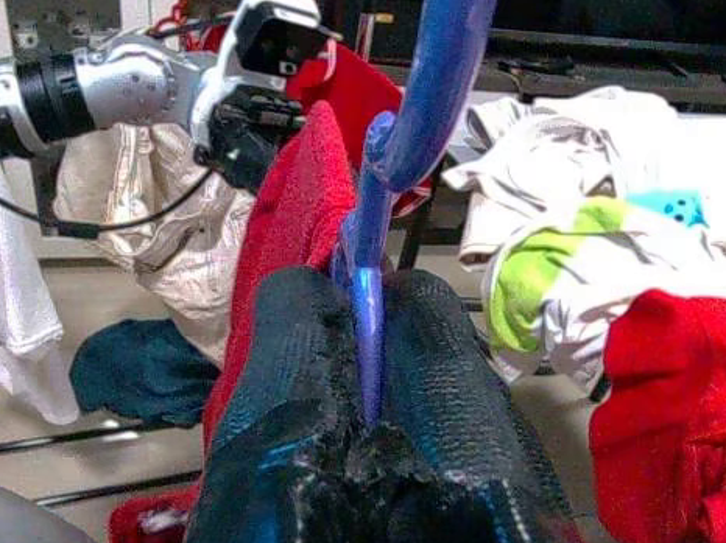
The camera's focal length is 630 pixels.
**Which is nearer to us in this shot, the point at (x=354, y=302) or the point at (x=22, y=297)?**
point at (x=354, y=302)

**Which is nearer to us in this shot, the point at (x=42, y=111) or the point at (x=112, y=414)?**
point at (x=42, y=111)

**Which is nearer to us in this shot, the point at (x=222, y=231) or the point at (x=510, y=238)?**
point at (x=510, y=238)

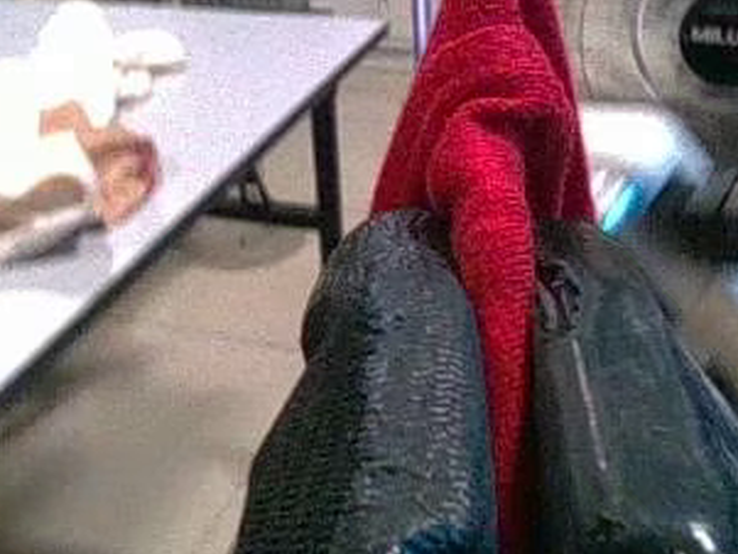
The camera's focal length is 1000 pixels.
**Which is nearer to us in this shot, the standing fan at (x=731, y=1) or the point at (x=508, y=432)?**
point at (x=508, y=432)

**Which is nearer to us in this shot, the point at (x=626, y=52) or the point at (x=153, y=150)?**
point at (x=153, y=150)

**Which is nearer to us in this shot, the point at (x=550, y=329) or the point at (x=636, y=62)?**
point at (x=550, y=329)

